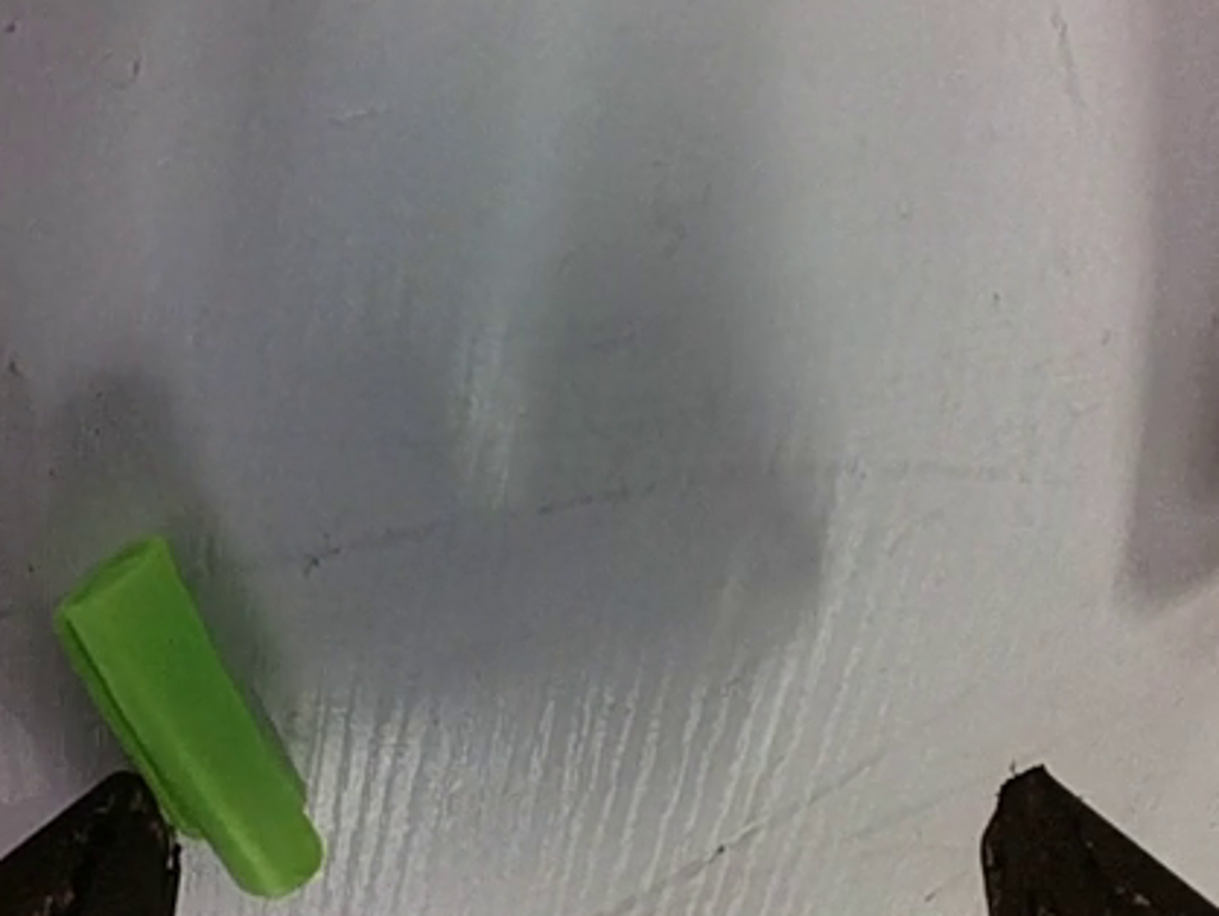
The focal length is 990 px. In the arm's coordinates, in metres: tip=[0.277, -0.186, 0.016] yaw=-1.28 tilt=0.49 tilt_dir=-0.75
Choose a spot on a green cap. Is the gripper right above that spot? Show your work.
Green cap: at (182, 713)
Where the gripper would land: (523, 738)
Offset right in the picture ≈ -0.038 m
Offset up in the picture ≈ 0.016 m
Picture right, in the arm's axes = (cos(yaw), sin(yaw)) = (cos(-1.28), sin(-1.28)) = (0.287, -0.958)
Picture up, in the arm's axes = (-sin(yaw), cos(yaw)) = (0.958, 0.287)
Move = offset right × picture right + offset up × picture up = -0.038 × (0.287, -0.958) + 0.016 × (0.958, 0.287) = (0.004, 0.041) m
New position = tip + move = (0.277, -0.186) + (0.004, 0.041) = (0.281, -0.145) m
Distance to move = √(0.004² + 0.041²) = 0.041 m
Lined up (within 0.02 m)? 0.041 ≥ 0.02, so no
